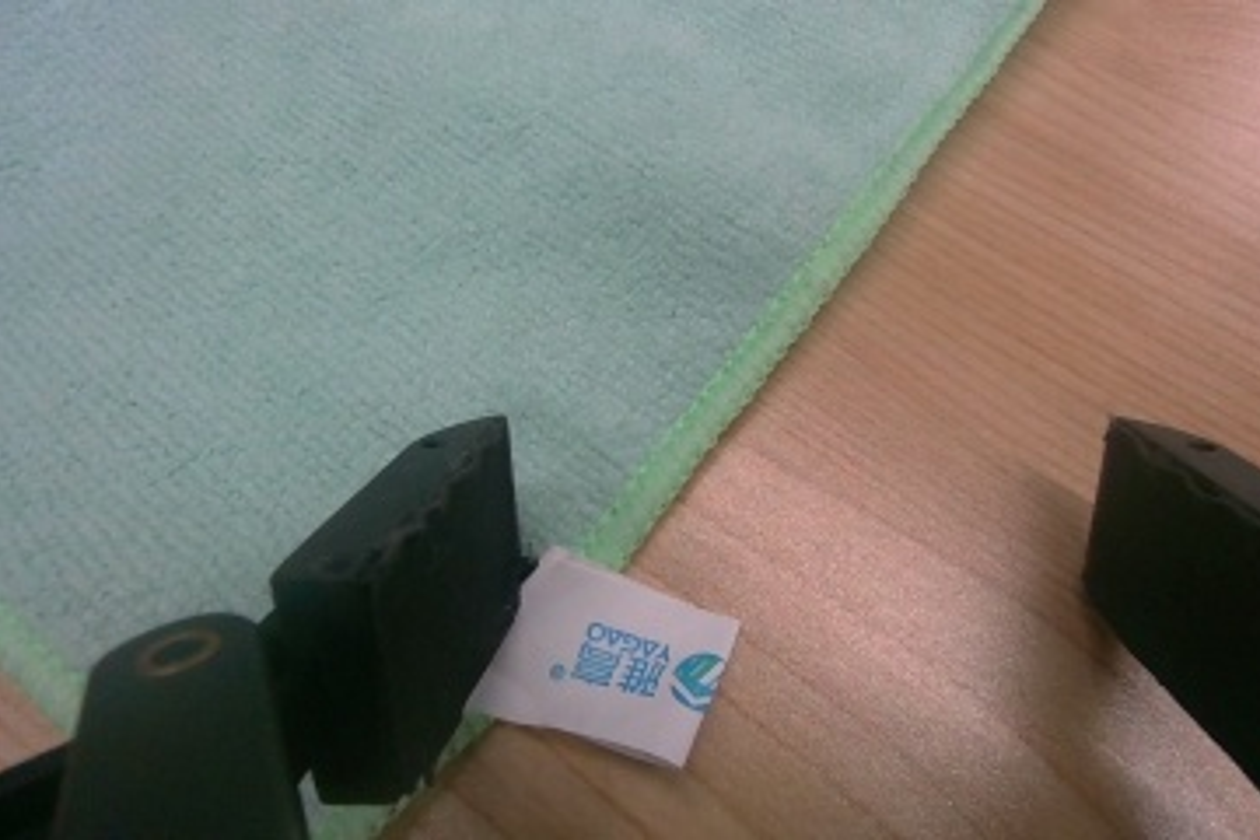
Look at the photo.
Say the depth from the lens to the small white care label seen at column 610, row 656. About 85 millimetres from the camera.
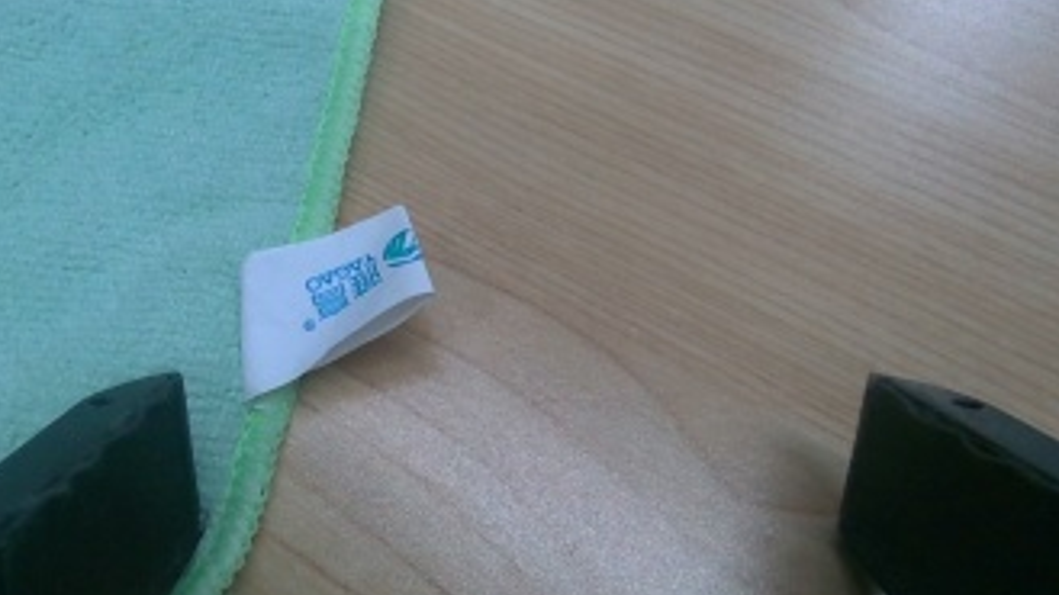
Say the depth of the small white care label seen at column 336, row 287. About 105 millimetres from the camera.
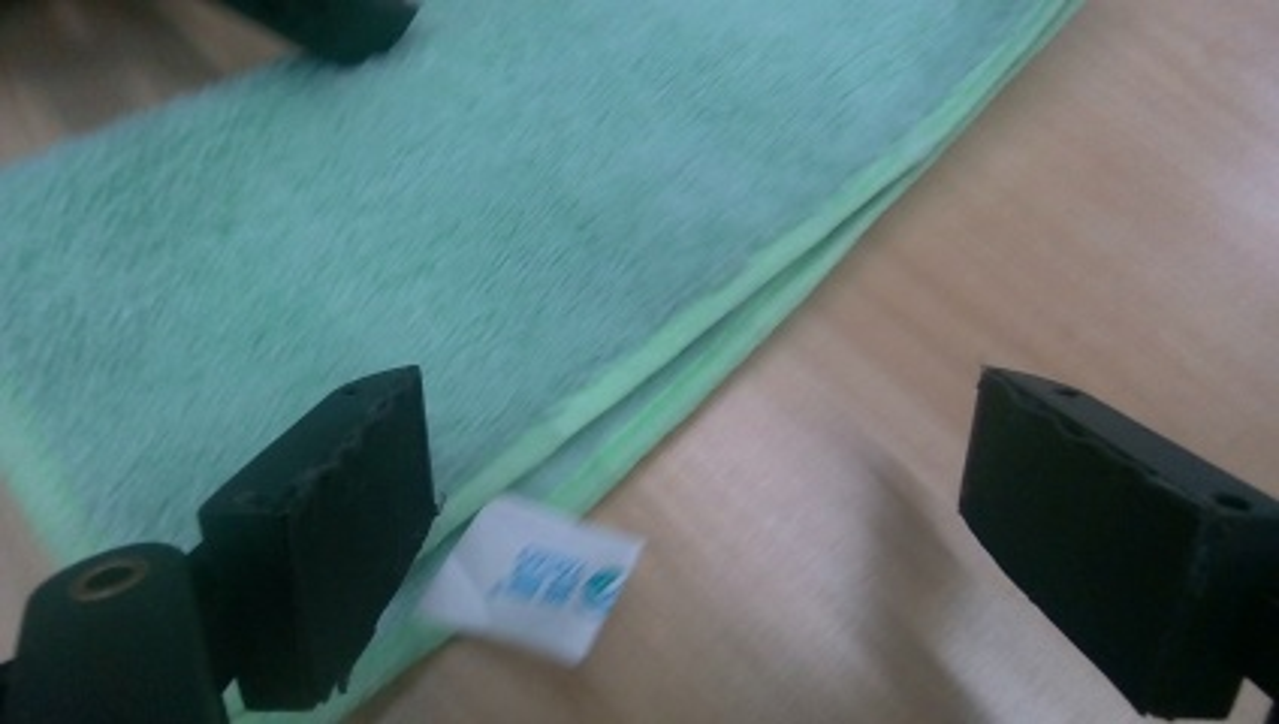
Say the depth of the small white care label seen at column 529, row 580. About 109 millimetres from the camera.
